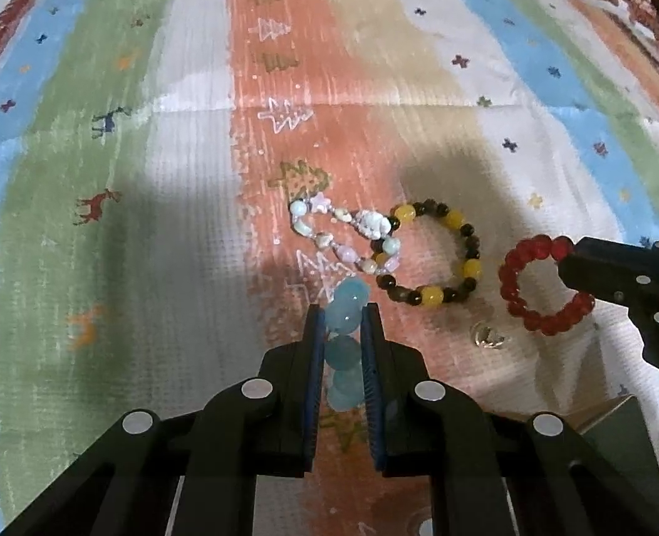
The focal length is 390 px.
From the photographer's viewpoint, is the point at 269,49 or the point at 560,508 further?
the point at 269,49

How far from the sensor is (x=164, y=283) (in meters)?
0.213

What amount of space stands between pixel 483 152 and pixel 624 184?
0.615ft

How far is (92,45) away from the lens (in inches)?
11.37

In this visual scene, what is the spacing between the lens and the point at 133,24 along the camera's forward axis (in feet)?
1.009

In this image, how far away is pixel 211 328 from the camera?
207 millimetres

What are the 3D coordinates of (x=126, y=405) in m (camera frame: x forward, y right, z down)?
(0.179, -0.110, 0.077)

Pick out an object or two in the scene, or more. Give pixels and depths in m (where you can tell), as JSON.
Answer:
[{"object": "pale blue bead bracelet", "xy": [348, 306]}, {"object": "small ring", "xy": [489, 337]}, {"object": "striped cloth", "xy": [210, 124], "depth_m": 0.266}]

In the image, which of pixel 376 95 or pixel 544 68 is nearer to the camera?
pixel 376 95

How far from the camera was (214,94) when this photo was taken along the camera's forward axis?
27.9 centimetres

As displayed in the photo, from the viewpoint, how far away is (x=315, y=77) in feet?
0.998

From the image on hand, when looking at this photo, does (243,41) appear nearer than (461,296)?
No

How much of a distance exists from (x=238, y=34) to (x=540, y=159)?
1.025 feet

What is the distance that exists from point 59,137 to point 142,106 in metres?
0.076

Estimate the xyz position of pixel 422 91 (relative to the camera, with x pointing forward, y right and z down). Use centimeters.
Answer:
(31.7, 8.5, -15.9)

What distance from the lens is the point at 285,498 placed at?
0.175m

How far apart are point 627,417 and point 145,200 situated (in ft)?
1.037

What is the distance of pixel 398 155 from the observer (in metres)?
0.279
